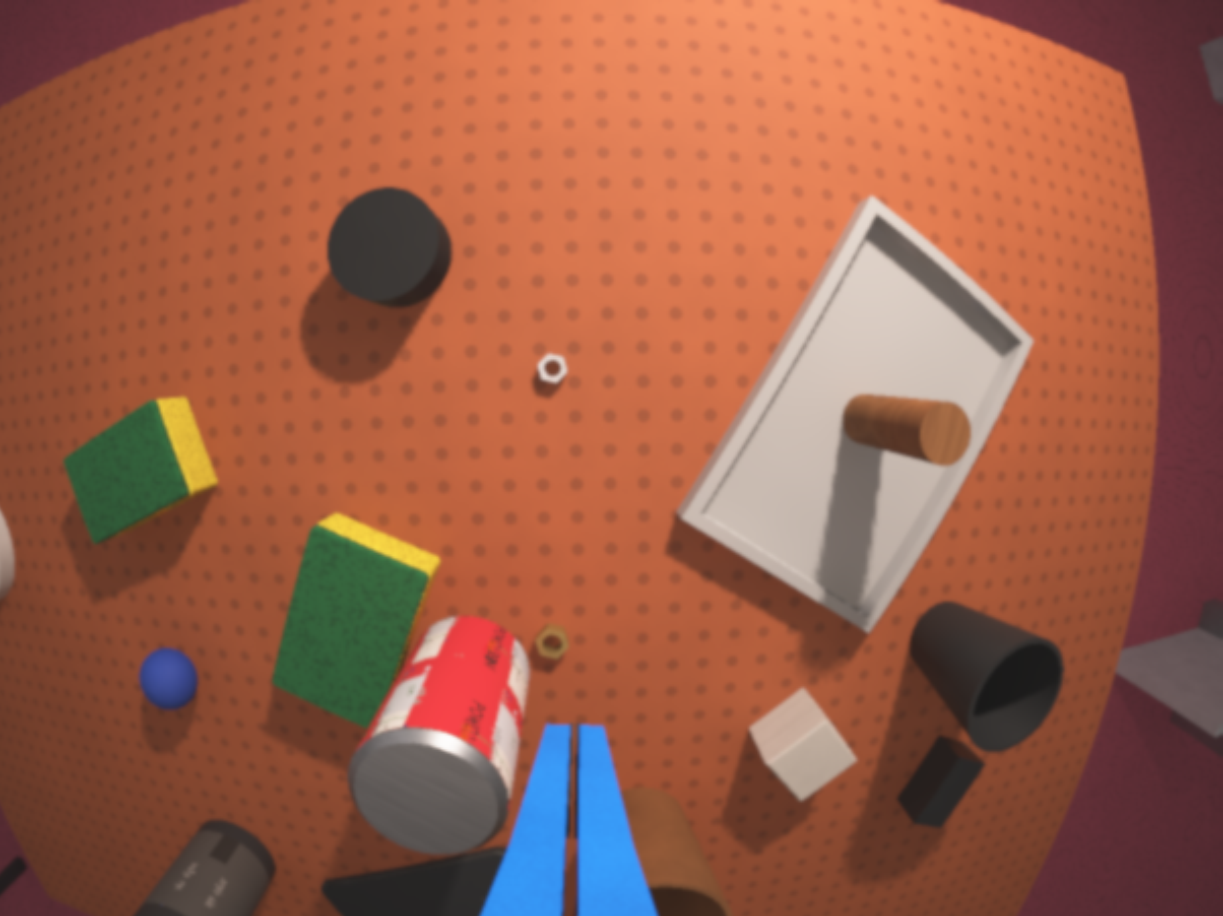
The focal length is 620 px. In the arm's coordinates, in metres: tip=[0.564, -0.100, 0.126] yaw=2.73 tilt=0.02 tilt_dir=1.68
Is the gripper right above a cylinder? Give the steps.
Cylinder: pixel (909, 427)
Spot straight below the gripper: (575, 548)
Offset right in the picture: about 0.140 m
Offset up in the picture: about 0.075 m
Picture right, in the arm's axes = (cos(yaw), sin(yaw)) = (cos(2.73), sin(2.73)) = (-0.916, 0.400)
Picture up, in the arm's axes = (-sin(yaw), cos(yaw)) = (-0.400, -0.916)
Move = offset right * picture right + offset up * picture up = 0.140 * (-0.916, 0.400) + 0.075 * (-0.400, -0.916) = (-0.158, -0.013) m
New position = tip + move = (0.564, -0.100) + (-0.158, -0.013) = (0.406, -0.113) m
Distance to move = sqrt((-0.158)^2 + (-0.013)^2) = 0.159 m
Lined up (within 0.02 m)? 0.159 >= 0.02, so no
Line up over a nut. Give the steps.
Nut: pixel (551, 648)
Spot straight below the gripper: (575, 548)
Offset right in the picture: about -0.011 m
Offset up in the picture: about -0.056 m
Picture right, in the arm's axes = (cos(yaw), sin(yaw)) = (cos(2.73), sin(2.73)) = (-0.916, 0.400)
Picture up, in the arm's axes = (-sin(yaw), cos(yaw)) = (-0.400, -0.916)
Move = offset right * picture right + offset up * picture up = -0.011 * (-0.916, 0.400) + (-0.056) * (-0.400, -0.916) = (0.032, 0.047) m
New position = tip + move = (0.564, -0.100) + (0.032, 0.047) = (0.596, -0.053) m
Distance to move = sqrt(0.032^2 + 0.047^2) = 0.057 m
Already lined up (within 0.02 m)? 0.057 >= 0.02, so no
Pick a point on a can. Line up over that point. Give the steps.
Can: pixel (445, 740)
Spot straight below the gripper: (575, 548)
Offset right in the picture: about -0.046 m
Offset up in the picture: about -0.041 m
Picture right, in the arm's axes = (cos(yaw), sin(yaw)) = (cos(2.73), sin(2.73)) = (-0.916, 0.400)
Picture up, in the arm's axes = (-sin(yaw), cos(yaw)) = (-0.400, -0.916)
Move = offset right * picture right + offset up * picture up = -0.046 * (-0.916, 0.400) + (-0.041) * (-0.400, -0.916) = (0.059, 0.019) m
New position = tip + move = (0.564, -0.100) + (0.059, 0.019) = (0.623, -0.081) m
Distance to move = sqrt(0.059^2 + 0.019^2) = 0.062 m
Already lined up (within 0.02 m)? 0.062 >= 0.02, so no
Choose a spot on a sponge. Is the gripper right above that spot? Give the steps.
Sponge: pixel (352, 618)
Spot straight below the gripper: (575, 548)
Offset right in the picture: about -0.113 m
Offset up in the picture: about -0.032 m
Picture right, in the arm's axes = (cos(yaw), sin(yaw)) = (cos(2.73), sin(2.73)) = (-0.916, 0.400)
Picture up, in the arm's axes = (-sin(yaw), cos(yaw)) = (-0.400, -0.916)
Move = offset right * picture right + offset up * picture up = -0.113 * (-0.916, 0.400) + (-0.032) * (-0.400, -0.916) = (0.116, -0.016) m
New position = tip + move = (0.564, -0.100) + (0.116, -0.016) = (0.680, -0.116) m
Distance to move = sqrt(0.116^2 + (-0.016)^2) = 0.117 m
Lined up (within 0.02 m)? 0.117 >= 0.02, so no
